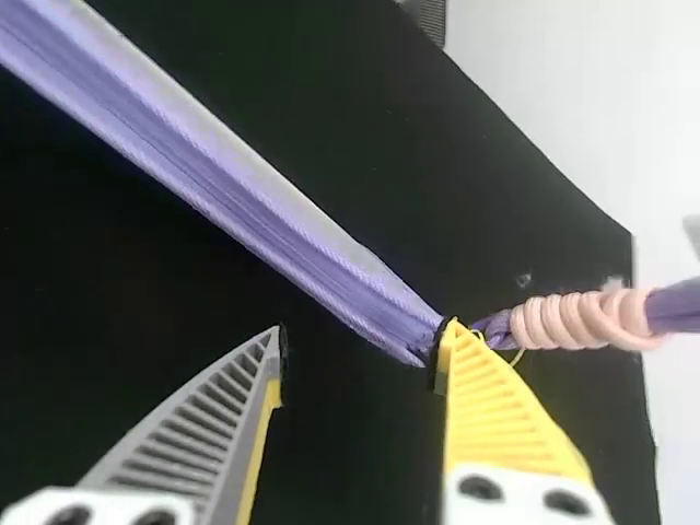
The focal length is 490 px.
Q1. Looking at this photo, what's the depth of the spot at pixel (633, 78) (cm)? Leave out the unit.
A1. 66.4

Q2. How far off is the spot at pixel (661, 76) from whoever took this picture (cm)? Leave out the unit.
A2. 63.7

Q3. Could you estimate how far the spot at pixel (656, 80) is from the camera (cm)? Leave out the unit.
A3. 64.1

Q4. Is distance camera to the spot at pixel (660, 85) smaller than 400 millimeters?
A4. No.

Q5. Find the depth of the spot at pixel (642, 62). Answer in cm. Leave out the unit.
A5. 65.9

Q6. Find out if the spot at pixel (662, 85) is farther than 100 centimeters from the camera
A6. No.

